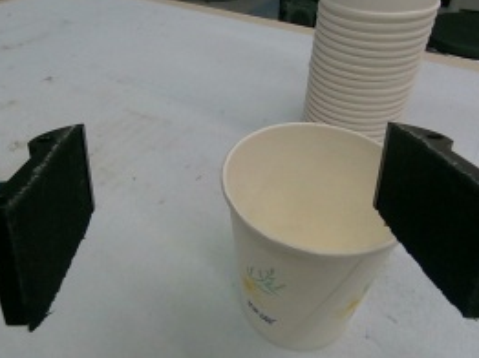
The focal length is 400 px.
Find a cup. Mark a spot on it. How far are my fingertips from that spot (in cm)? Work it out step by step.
Where the fingertips would meet: pixel (233, 199), depth ≈ 11.2 cm
Cup: pixel (306, 232), depth ≈ 20.1 cm
Forward = object depth - fingertip depth = 20.1 - 11.2 = 8.9 cm
Right of the fingertips ≈ 4.4 cm
Down from the fingertips ≈ 2.3 cm
Distance = √(forward² + right² + down²) = √(8.9² + 4.4² + 2.3²) = 10.2 cm
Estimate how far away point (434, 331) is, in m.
0.182
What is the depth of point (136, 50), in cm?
44.8
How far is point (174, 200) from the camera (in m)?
0.256
